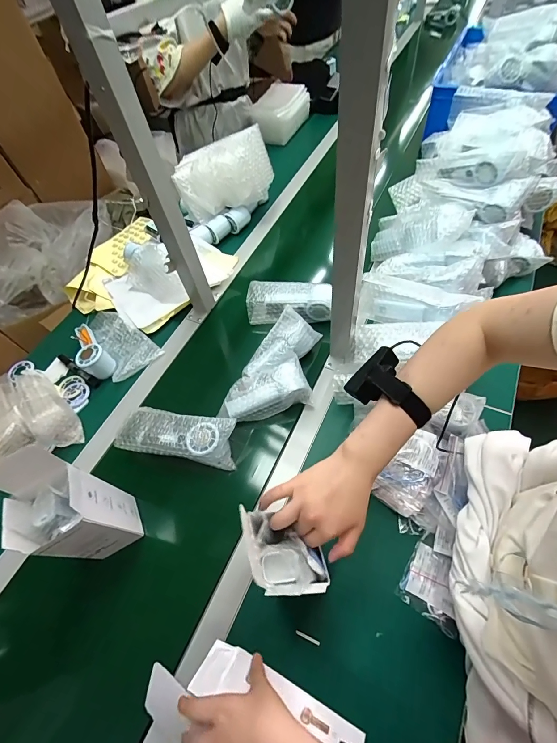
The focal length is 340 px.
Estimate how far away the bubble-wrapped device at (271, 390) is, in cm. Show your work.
Edges: (219, 413), (305, 377)
Actual size: about 17.4 cm
Size in pixels = sqrt((305 - 219)^2 + (413 - 377)^2) = 93 px
Distance from the camera = focal length * actual size / size in pixels = 340 * 17.4 / 93 = 63.6 cm
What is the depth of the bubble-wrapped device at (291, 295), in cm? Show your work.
Edges: (246, 303), (331, 303)
Actual size: about 18.8 cm
Size in pixels = 331 - 246 = 85 px
Distance from the camera = focal length * actual size / size in pixels = 340 * 18.8 / 85 = 75.2 cm
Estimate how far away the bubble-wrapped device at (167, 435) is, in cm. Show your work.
Edges: (114, 441), (235, 466)
Actual size: about 21.6 cm
Size in pixels = sqrt((235 - 114)^2 + (466 - 441)^2) = 124 px
Distance from the camera = focal length * actual size / size in pixels = 340 * 21.6 / 124 = 59.2 cm
